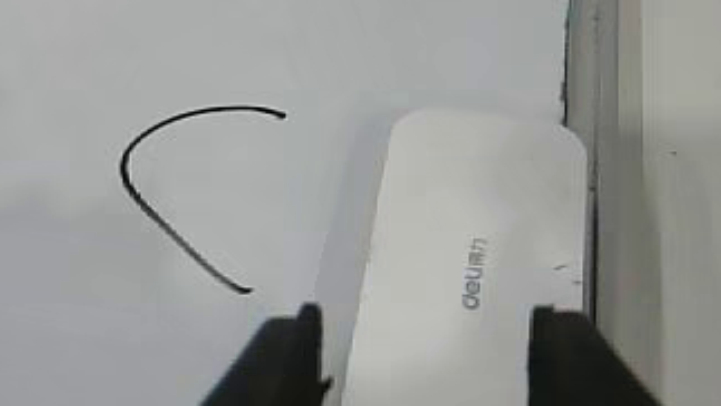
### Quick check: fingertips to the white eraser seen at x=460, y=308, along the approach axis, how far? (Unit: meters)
0.154 m in the pointing direction.

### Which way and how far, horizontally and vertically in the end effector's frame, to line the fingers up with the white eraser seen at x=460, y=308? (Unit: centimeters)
The gripper should go 1.3 cm to the right and 8.8 cm down.

